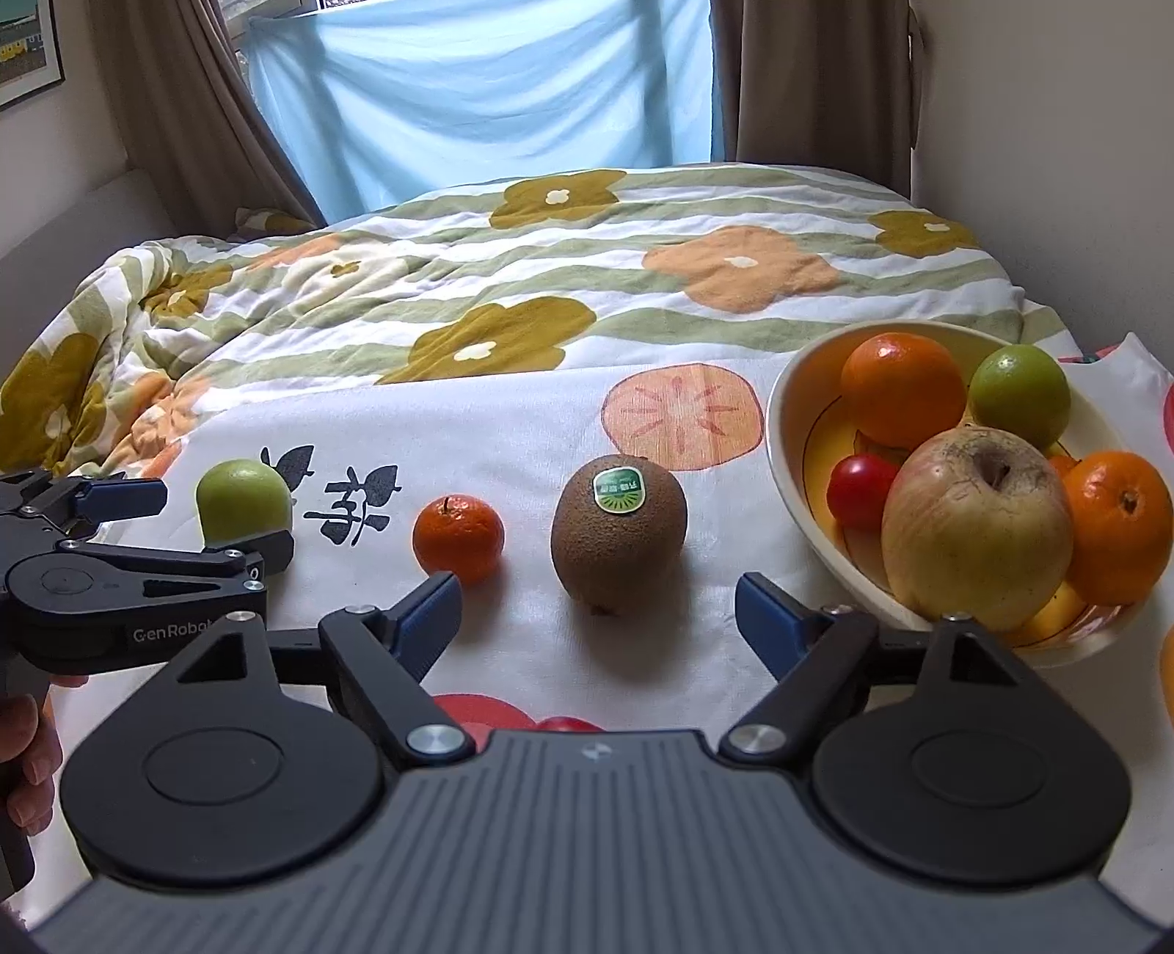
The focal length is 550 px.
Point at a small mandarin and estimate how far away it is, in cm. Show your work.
Location: (458, 537)
Edges: (413, 525), (502, 550)
Apparent size = √((502 - 413)² + (550 - 525)²) = 92 px
Physical size ≈ 3.7 cm
Depth = focal length · physical size / apparent size = 550 · 3.7 / 92 = 22.1 cm
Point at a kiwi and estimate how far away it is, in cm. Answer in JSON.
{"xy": [618, 531], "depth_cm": 18.5}
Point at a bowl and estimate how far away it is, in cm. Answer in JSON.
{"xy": [789, 439], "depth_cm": 21.9}
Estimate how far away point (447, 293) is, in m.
0.83
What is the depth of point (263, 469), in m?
0.23
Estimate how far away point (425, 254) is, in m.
0.94
